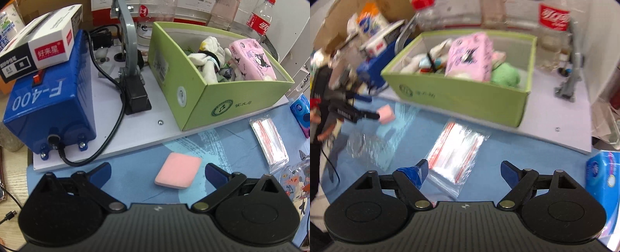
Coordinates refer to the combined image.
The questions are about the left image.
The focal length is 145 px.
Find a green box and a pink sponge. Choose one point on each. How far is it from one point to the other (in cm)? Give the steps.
Green box: at (222, 102), depth ≈ 16.3 cm
Pink sponge: at (178, 171), depth ≈ 16.4 cm
Gap in the image plane ≈ 9.8 cm
Depth gap = 16.4 − 16.3 = 0.1 cm
Distance = √(gap in the image plane² + depth gap²) = √(9.8² + 0.1²) = 9.8 cm
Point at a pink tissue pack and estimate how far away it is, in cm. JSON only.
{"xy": [252, 62], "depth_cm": 18.9}
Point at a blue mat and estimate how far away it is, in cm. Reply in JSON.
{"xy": [135, 155], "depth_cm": 18.4}
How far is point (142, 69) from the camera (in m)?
0.246
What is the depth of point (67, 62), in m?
0.122
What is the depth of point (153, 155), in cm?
18.9
